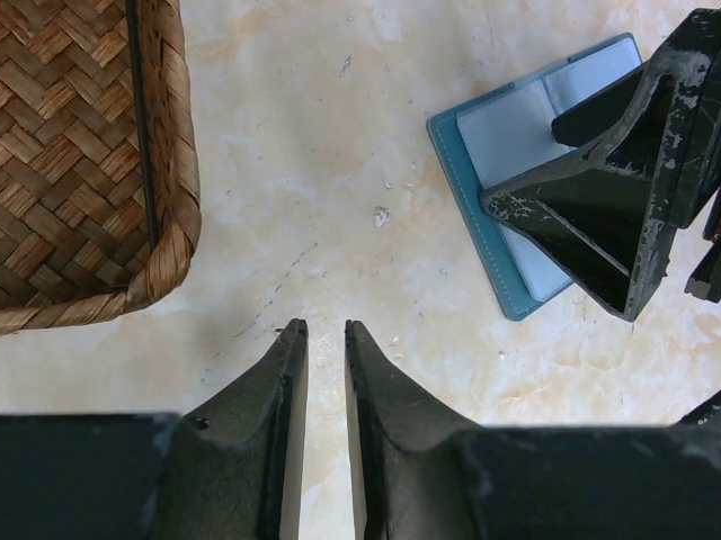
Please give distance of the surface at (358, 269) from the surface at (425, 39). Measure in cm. About 11.1 centimetres, straight-line.
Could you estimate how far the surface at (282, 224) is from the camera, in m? Depth: 0.186 metres.
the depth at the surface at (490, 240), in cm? 23.0 centimetres or so.
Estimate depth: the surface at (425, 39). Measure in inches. Roughly 8.8 inches from the viewpoint.
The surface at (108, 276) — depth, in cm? The camera is 15.5 centimetres from the surface at (108, 276).
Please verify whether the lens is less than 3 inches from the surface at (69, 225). Nope
